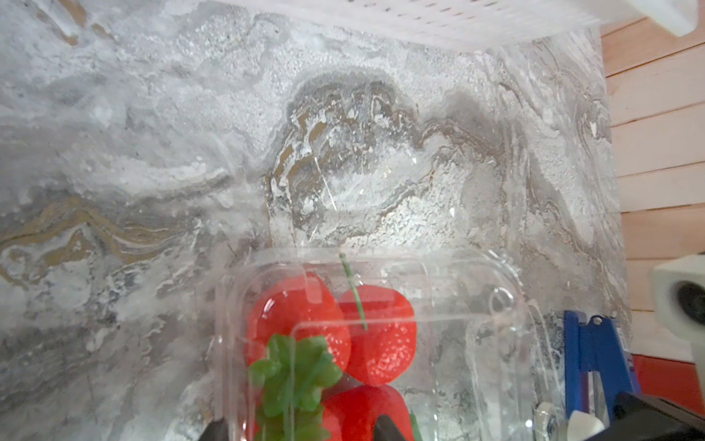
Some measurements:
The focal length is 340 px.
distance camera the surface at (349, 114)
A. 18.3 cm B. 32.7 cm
A
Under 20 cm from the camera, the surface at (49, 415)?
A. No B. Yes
B
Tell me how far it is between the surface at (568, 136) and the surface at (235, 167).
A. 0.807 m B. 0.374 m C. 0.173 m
B
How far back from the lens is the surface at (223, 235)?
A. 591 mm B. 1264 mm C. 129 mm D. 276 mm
C
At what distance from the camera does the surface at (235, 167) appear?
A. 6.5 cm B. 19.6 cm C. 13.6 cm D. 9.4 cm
C
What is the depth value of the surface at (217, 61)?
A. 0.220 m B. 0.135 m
B
